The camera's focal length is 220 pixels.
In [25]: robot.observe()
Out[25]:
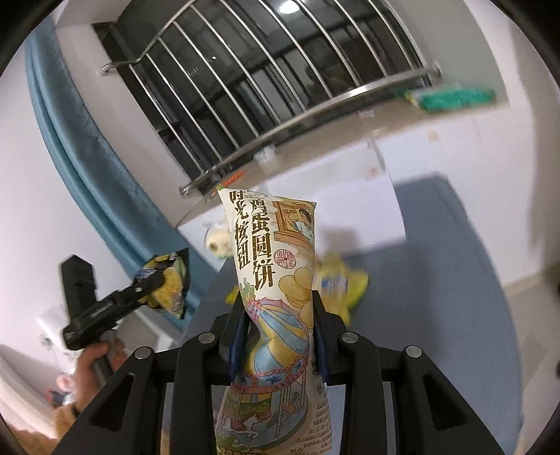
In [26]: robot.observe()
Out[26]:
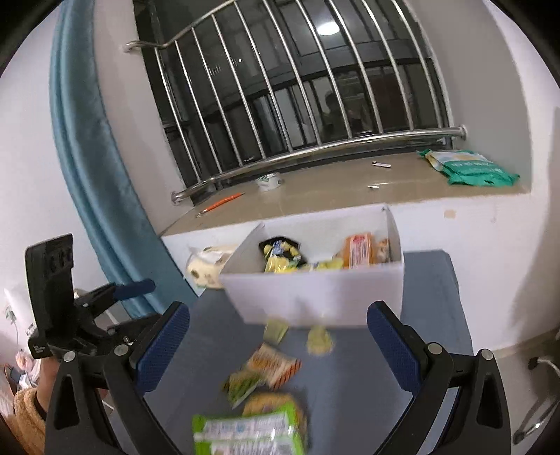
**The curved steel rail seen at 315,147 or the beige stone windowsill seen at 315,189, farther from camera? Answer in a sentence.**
Of the curved steel rail seen at 315,147 and the beige stone windowsill seen at 315,189, the camera is farther from the curved steel rail.

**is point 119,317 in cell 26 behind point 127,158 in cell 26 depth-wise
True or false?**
true

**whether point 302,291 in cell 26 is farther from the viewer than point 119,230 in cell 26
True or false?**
false

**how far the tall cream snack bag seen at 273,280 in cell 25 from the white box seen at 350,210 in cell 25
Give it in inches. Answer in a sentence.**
The tall cream snack bag seen at 273,280 in cell 25 and the white box seen at 350,210 in cell 25 are 9.5 inches apart.

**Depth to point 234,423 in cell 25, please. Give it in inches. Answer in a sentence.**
The depth of point 234,423 in cell 25 is 2.6 inches.

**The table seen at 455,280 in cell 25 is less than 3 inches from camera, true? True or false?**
false

